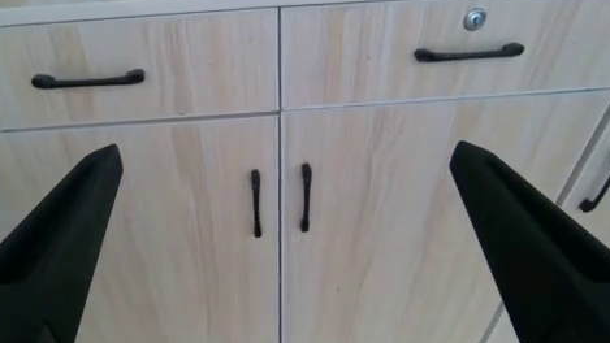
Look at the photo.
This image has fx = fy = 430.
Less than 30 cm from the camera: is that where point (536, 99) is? No.
